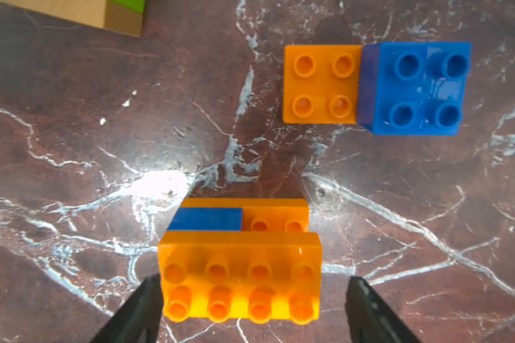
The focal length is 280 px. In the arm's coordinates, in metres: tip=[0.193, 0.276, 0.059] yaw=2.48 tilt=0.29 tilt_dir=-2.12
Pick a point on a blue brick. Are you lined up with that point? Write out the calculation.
Blue brick: pixel (418, 89)
Going straight down, the gripper lands at: (254, 272)
Error right in the picture ≈ 0.059 m
Error up in the picture ≈ 0.064 m
Picture right, in the arm's axes = (cos(yaw), sin(yaw)) = (cos(2.48), sin(2.48)) = (-0.789, 0.614)
Picture up, in the arm's axes = (-sin(yaw), cos(yaw)) = (-0.614, -0.789)
Move = error right · picture right + error up · picture up = 0.059 · (-0.789, 0.614) + 0.064 · (-0.614, -0.789) = (-0.086, -0.014) m
Target = tip + move = (0.193, 0.276) + (-0.086, -0.014) = (0.107, 0.262) m
Length of the move = √((-0.086)² + (-0.014)²) = 0.087 m
Lined up (within 0.02 m)? 0.087 ≥ 0.02, so no
